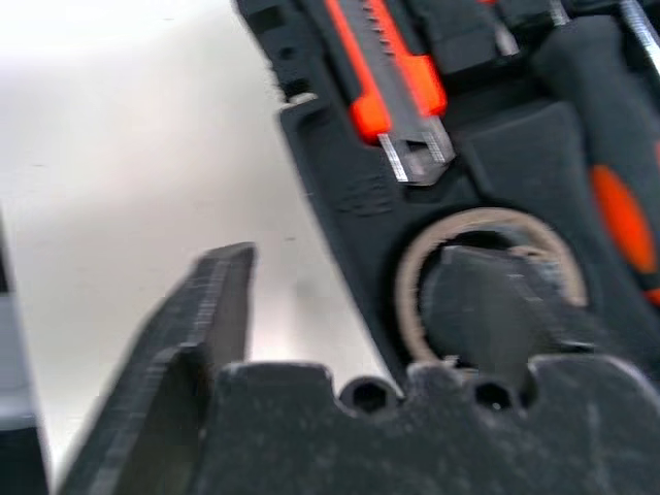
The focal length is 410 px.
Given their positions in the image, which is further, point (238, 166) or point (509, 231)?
point (238, 166)

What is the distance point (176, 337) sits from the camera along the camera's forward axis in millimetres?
67

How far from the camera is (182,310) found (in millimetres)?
73

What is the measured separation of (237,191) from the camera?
0.145 m

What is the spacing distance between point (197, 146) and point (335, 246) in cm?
7.1

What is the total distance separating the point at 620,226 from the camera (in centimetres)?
11.9

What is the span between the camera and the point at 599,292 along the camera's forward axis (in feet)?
0.368

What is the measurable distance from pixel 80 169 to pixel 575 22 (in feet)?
0.576

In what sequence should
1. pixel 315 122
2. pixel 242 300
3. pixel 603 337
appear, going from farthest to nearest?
pixel 315 122, pixel 242 300, pixel 603 337

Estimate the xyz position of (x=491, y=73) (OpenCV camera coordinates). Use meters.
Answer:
(0.055, -0.057, 0.134)

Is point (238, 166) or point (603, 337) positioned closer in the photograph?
point (603, 337)

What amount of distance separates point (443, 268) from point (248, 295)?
5.4 cm

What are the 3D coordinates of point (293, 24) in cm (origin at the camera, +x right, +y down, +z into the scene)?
(-1.0, -7.1, 13.1)

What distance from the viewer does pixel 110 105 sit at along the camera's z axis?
15.6 centimetres

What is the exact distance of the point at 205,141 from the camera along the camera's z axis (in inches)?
5.91

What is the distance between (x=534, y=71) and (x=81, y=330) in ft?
0.574

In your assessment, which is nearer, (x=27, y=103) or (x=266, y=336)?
(x=266, y=336)

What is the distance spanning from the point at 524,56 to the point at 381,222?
0.076 meters

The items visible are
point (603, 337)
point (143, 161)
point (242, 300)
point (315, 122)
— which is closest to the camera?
point (603, 337)

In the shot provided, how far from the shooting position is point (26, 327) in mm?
139

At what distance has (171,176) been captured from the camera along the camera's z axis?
0.148m

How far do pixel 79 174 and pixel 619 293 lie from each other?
0.181 metres

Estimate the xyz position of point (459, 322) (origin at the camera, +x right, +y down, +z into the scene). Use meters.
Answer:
(0.036, 0.021, 0.110)
